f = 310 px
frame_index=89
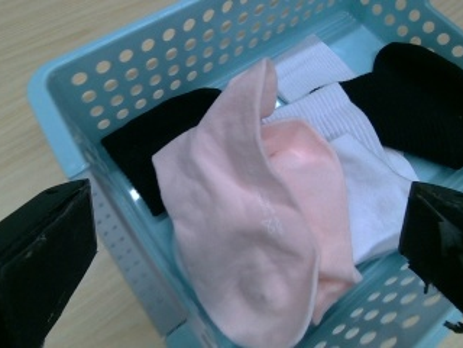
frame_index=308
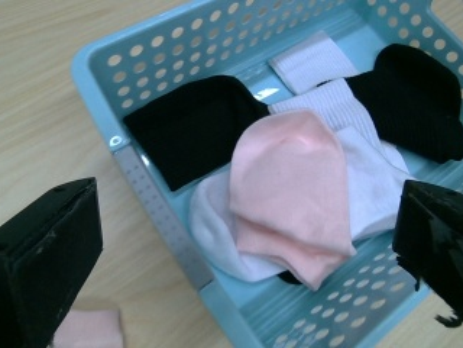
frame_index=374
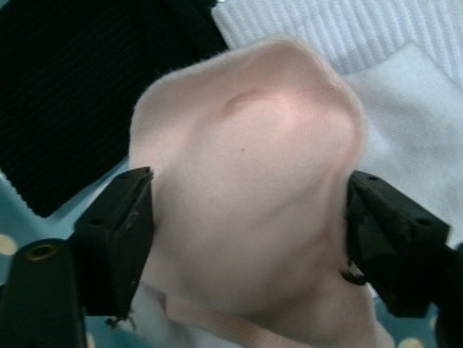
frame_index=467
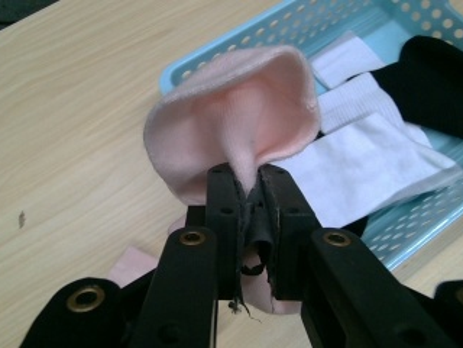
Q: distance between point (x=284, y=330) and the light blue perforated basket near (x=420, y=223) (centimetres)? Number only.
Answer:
13.8
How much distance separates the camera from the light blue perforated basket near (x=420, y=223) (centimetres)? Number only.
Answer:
23.2
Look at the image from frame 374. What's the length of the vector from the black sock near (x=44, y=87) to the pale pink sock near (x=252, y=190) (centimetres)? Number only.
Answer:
9.3
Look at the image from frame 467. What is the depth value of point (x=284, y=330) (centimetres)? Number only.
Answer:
26.8
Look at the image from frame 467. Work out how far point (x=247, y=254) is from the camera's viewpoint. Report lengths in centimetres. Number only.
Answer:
8.7
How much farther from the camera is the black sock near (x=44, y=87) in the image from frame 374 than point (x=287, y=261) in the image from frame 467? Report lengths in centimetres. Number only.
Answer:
3.7
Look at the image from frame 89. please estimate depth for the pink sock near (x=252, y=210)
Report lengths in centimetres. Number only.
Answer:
18.1
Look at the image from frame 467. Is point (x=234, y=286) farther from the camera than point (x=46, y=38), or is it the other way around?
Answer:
point (x=46, y=38)
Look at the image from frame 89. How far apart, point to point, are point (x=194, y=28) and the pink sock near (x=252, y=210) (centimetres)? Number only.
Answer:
12.3
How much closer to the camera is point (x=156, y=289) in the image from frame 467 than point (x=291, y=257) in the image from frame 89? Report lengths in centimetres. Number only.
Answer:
11.9
